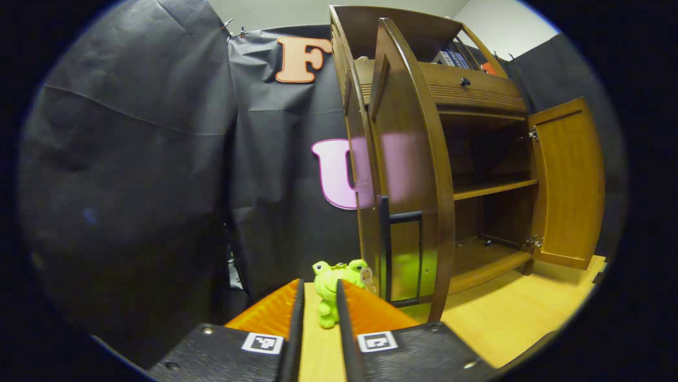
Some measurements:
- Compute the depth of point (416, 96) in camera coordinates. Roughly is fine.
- 129 mm.
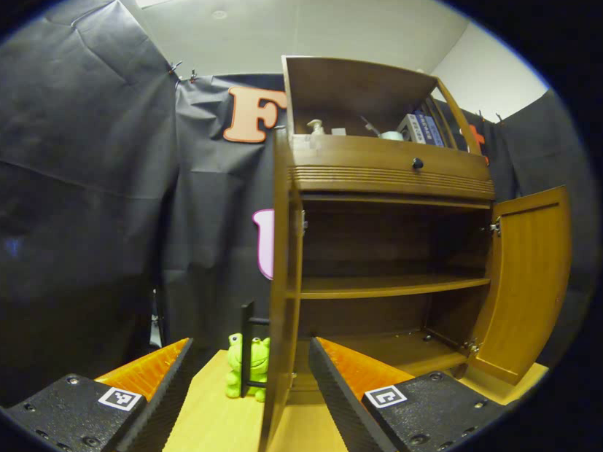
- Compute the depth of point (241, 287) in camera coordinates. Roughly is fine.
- 764 mm.
